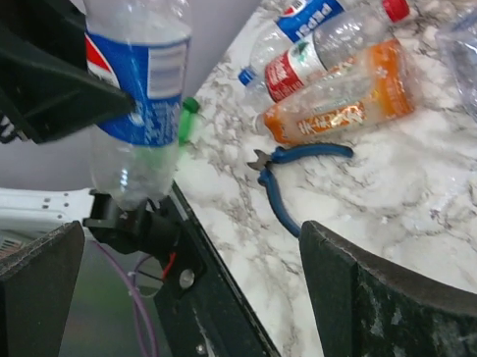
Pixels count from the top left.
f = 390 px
Q: What is the separation between the fingertips and the blue Pepsi label located at (148, 72)?
A: The gap from the gripper tips to the blue Pepsi label located at (148, 72) is around 11.9 cm.
Q: Measure the sideways offset of the red cap from the jaws.
A: The off-center distance of the red cap from the gripper centerline is 22.0 cm to the right.
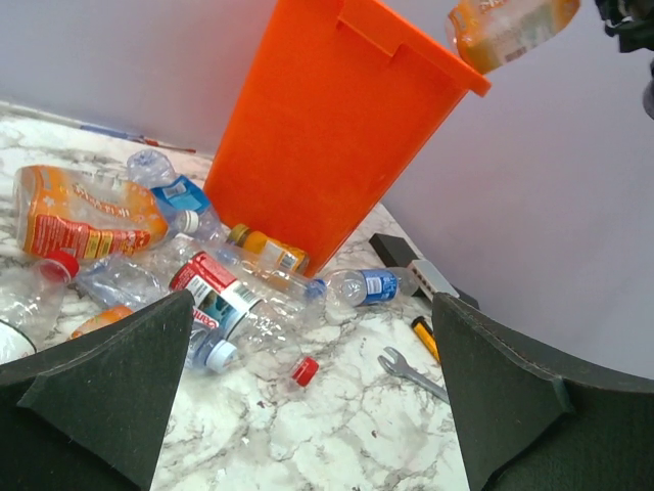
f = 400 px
Q: What is the separation between the fingertips and the bin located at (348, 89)?
A: The gap from the gripper tips to the bin is around 40.9 cm.
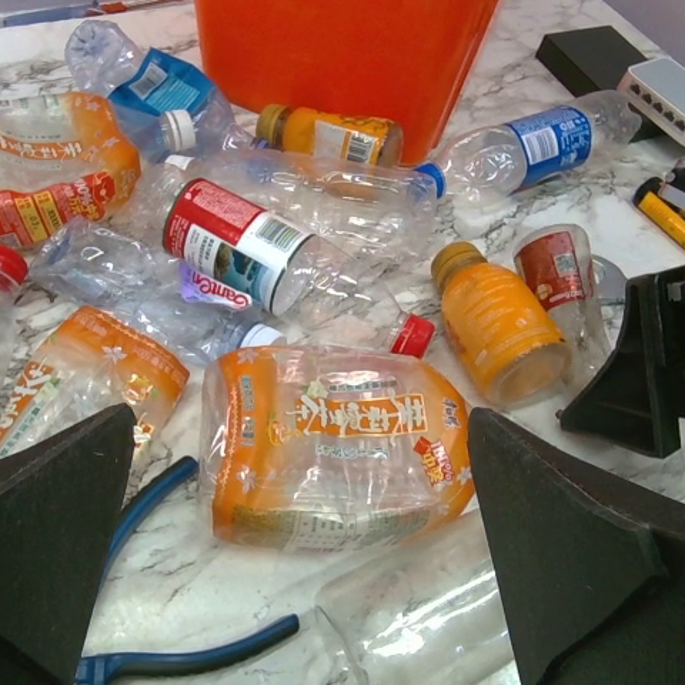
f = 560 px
Q: What is the separation between the fingertips and the orange bin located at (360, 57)?
A: The gap from the gripper tips to the orange bin is around 38.1 cm.
